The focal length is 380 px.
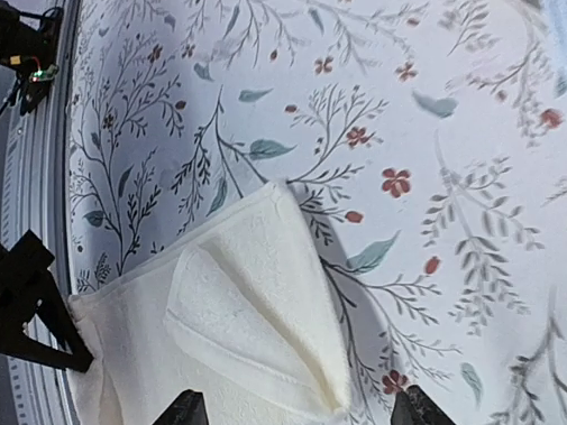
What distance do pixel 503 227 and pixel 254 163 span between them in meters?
0.151

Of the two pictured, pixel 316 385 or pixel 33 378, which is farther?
pixel 33 378

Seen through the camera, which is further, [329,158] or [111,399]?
[111,399]

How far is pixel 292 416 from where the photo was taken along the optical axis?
19.0 centimetres

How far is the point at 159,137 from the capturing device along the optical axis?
0.288 meters

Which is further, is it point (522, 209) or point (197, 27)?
point (197, 27)

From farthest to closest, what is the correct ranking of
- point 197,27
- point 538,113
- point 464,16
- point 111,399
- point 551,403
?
point 197,27, point 111,399, point 464,16, point 538,113, point 551,403

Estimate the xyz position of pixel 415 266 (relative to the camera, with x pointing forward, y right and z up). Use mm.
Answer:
(182, 66, -27)

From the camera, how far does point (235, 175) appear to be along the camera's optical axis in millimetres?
246

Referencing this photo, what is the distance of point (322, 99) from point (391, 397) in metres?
0.175

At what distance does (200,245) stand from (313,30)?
0.537 feet

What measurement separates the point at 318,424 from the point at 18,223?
394 mm

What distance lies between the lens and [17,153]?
0.425 meters

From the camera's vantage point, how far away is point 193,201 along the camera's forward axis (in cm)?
25.6

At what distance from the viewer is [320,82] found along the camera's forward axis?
23.1cm

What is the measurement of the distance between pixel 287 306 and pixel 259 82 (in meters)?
0.151

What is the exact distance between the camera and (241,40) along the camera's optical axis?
27.3 centimetres

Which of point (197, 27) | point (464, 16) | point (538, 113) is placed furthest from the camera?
point (197, 27)

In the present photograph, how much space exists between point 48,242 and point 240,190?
238 millimetres

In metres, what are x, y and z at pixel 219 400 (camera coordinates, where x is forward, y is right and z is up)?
(0.212, -0.040, -0.115)

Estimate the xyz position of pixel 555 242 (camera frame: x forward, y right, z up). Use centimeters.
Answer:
(15.1, 13.0, -1.5)

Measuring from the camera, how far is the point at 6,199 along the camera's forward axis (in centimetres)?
41.5

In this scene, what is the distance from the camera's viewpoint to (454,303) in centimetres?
16.9
